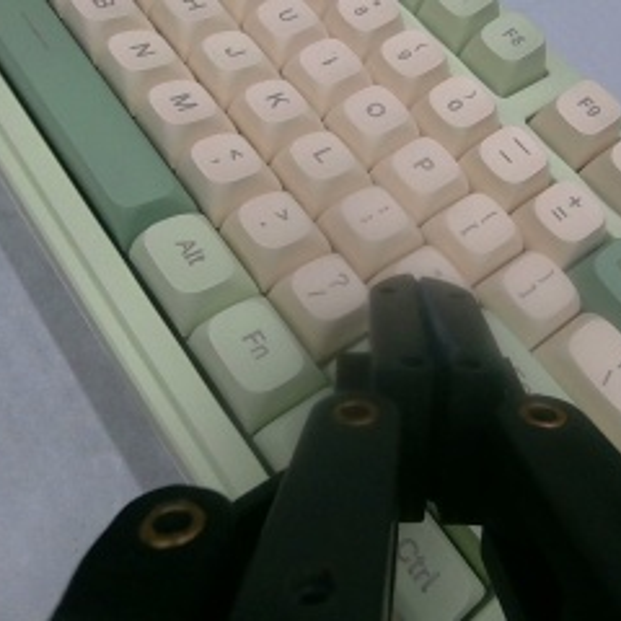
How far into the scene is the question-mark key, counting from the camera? ~11.0cm
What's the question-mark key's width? ~1.6cm
